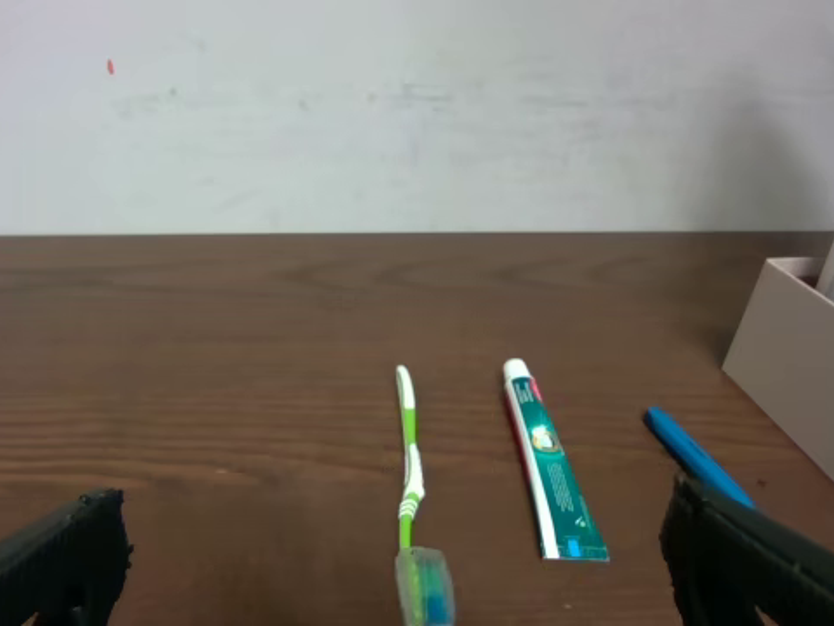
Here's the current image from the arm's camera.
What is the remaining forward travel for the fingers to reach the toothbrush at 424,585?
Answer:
102mm
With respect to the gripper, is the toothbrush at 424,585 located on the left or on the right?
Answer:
Right
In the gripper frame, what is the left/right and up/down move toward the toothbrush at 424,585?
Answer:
Right: 19mm and down: 147mm
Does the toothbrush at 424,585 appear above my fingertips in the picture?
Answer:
No
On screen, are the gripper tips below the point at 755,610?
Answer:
No
